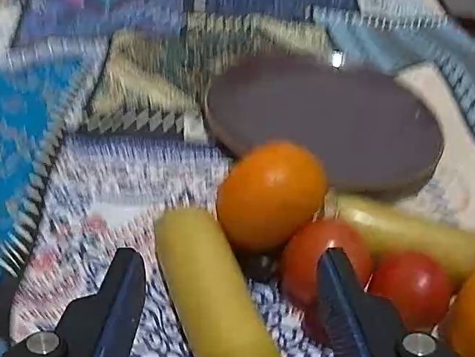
1. Does moving the dark round plate seen at (377, 138) to the image centre require decreasing its x-coordinate?
yes
2. Suppose two grippers wait at opposite side edges of the image. Which one, left or right, has the longer reach to the dark round plate seen at (377, 138)?
left
